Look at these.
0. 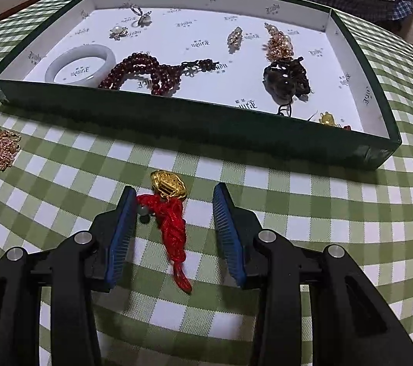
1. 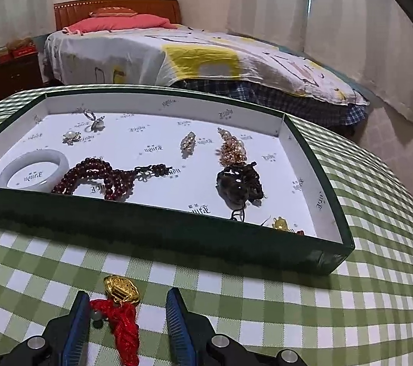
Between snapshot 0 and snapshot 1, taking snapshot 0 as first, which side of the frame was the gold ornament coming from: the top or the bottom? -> the top
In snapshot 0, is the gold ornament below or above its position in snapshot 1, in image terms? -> above
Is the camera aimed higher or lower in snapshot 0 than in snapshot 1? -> lower
